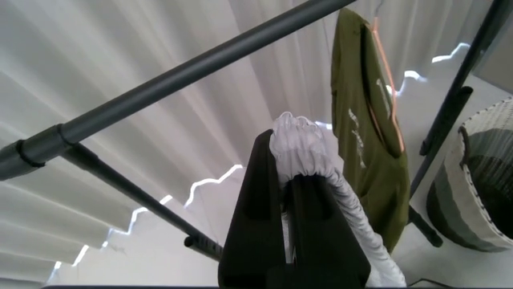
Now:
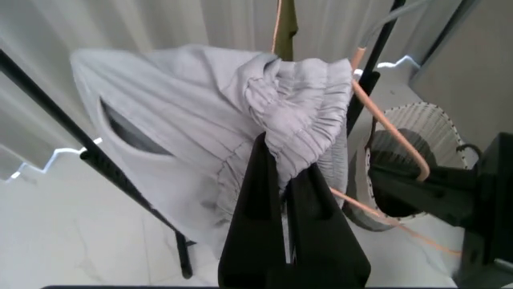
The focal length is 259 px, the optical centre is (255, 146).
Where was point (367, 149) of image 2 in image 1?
[464, 166]
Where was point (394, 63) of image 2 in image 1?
[450, 54]
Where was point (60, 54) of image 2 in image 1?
[131, 130]
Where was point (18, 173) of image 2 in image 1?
[108, 241]
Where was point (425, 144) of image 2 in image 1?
out of view
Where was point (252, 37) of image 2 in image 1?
[300, 70]
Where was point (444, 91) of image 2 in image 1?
out of view
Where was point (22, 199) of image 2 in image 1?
[114, 264]
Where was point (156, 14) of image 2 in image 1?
[209, 74]
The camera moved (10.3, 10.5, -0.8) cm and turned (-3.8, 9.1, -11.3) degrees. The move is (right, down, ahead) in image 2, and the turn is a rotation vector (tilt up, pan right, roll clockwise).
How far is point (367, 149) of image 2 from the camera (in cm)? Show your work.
Same point in image 1: (464, 166)
Lens distortion: small
Without the rotation = (464, 166) rotated by (3.8, -9.1, 11.3) degrees = (397, 180)
Shift in y = 180 − 149 = 31 px
Pixels from centre = 180 − 146 = 34 px
Depth = (focal length × move down − pixels from centre × move ahead) ÷ shift = (259 × 10.5 − 34 × (-0.8)) ÷ 31 = (2719.5 − (-27.2)) ÷ 31 = 2746.7 ÷ 31 = 88.6 cm
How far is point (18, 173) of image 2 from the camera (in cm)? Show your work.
Same point in image 1: (108, 241)
Lens distortion: too large to triangulate
Estimated depth ≈ 137.5 cm
